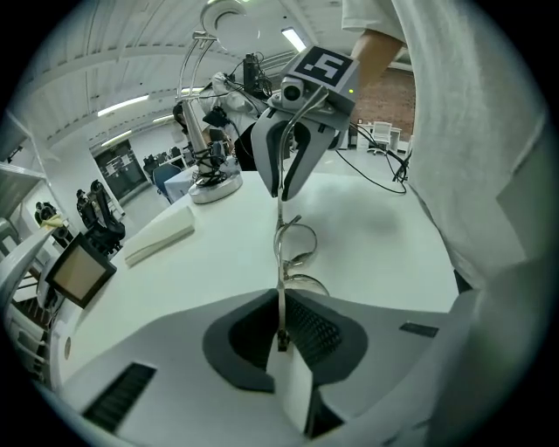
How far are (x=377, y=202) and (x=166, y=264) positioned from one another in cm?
37.0

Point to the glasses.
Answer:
(295, 259)

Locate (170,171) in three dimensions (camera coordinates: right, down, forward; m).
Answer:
(-1.506, -0.699, 1.474)

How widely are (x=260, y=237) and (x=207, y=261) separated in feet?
0.27

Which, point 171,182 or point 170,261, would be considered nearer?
point 170,261

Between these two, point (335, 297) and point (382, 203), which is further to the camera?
point (382, 203)

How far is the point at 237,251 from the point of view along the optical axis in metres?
0.17

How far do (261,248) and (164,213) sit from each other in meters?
0.32

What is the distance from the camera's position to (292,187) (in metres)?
0.13

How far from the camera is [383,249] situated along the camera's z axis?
0.13 metres

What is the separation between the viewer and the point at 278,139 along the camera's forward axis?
0.15m

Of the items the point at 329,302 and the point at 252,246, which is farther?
the point at 252,246

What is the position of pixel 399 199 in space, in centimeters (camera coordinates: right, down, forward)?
(23.3, -4.3, 20.1)

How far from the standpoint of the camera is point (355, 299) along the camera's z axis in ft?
0.34

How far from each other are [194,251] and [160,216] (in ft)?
0.75

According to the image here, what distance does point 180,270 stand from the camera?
154 mm

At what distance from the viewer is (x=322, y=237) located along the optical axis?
166mm

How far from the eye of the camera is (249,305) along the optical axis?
79mm
